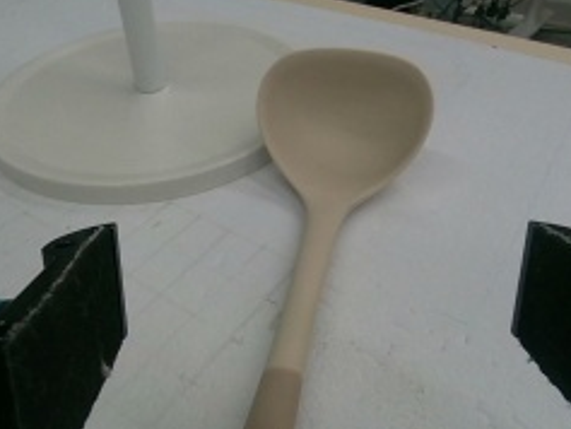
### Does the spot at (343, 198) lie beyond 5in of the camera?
Yes

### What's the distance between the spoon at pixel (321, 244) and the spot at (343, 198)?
~1.3in

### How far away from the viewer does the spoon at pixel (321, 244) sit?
~9.0in

